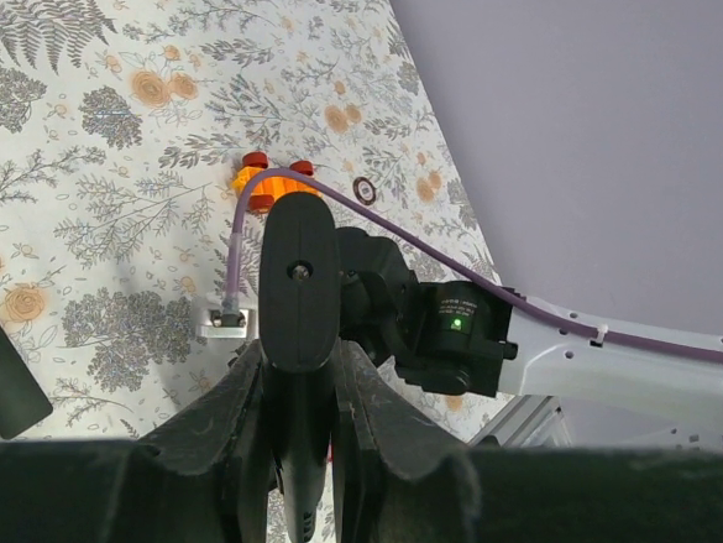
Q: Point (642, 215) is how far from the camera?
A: 77.8 cm
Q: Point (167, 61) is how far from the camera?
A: 54.6 cm
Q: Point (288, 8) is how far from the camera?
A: 70.9 cm
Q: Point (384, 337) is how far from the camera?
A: 40.9 cm
